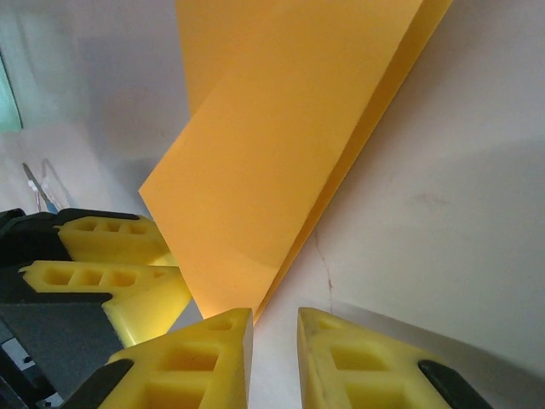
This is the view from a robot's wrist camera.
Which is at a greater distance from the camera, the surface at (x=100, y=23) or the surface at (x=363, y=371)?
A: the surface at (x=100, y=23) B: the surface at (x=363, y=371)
A

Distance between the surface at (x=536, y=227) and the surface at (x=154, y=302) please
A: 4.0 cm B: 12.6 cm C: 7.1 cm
B

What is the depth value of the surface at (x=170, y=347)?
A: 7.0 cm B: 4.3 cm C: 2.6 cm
A

